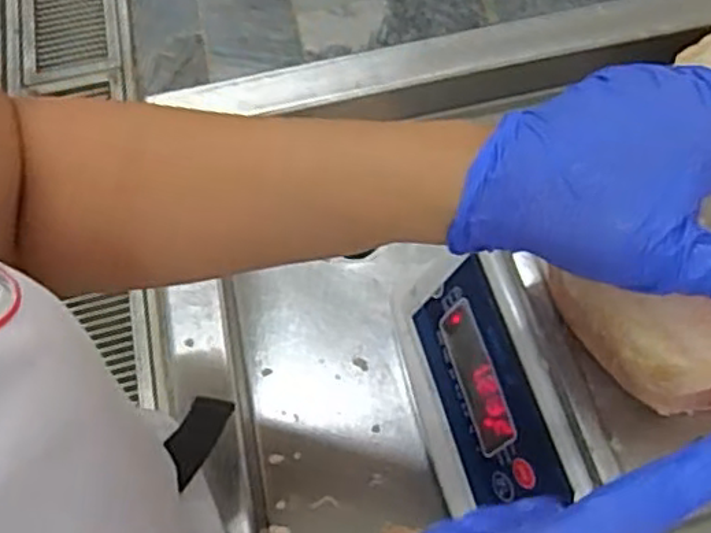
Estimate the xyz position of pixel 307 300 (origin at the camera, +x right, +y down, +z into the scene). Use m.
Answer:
(-0.033, 0.024, 0.579)

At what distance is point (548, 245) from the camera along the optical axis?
0.300 m

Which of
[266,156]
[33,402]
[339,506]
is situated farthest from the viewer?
[339,506]

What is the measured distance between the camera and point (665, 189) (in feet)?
0.933

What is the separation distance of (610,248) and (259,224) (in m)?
0.137

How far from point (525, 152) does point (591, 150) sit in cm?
2.4

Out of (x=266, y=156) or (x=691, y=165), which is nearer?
(x=691, y=165)

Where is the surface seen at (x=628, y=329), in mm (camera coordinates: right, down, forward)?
(107, 25, 317)

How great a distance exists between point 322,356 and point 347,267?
0.068 metres

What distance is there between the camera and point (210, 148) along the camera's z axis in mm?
337

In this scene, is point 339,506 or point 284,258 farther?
point 339,506

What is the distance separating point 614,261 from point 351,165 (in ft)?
0.344

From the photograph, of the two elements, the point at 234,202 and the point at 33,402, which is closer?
the point at 33,402

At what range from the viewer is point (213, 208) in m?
0.333

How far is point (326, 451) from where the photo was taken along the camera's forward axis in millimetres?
529

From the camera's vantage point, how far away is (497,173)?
29.7 cm

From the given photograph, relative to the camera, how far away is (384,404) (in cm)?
54.2

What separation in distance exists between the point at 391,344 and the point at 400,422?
2.18 inches

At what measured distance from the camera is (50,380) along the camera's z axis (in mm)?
248

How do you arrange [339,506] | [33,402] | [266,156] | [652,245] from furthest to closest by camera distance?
[339,506]
[266,156]
[652,245]
[33,402]

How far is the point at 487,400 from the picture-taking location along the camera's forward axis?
18.02 inches

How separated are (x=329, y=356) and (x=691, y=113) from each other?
0.323 meters

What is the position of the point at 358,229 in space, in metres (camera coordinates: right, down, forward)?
(0.001, -0.015, 0.327)
